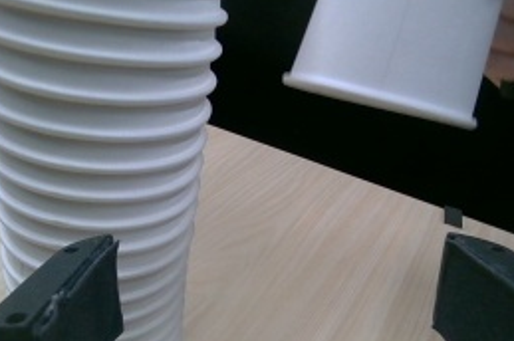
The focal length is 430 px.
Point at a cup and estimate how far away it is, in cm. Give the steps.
Pixel: (391, 54)
Endpoints: (308, 24), (484, 61)
Size in the image = sqrt((484 - 308)^2 + (61 - 24)^2) = 180 px
Physical size ≈ 7.0 cm
Depth = focal length * physical size / size in the image = 430 * 7.0 / 180 = 16.7 cm
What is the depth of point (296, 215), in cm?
45.7
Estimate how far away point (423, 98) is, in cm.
16.3
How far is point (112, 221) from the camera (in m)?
0.160
